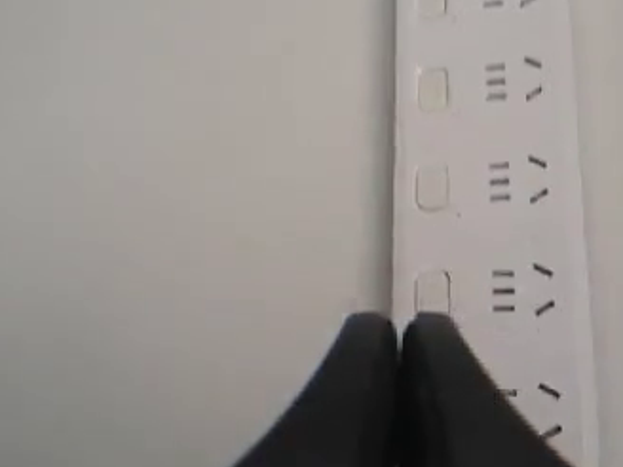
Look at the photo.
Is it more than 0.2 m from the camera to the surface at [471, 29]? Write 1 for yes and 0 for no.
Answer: 1
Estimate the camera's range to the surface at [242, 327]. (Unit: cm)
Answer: 39.2 cm
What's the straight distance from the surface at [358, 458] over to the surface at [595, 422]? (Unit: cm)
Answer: 26.3 cm
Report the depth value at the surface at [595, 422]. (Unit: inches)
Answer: 12.8 in
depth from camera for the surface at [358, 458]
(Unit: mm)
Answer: 83 mm
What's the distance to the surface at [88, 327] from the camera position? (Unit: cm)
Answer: 41.6 cm
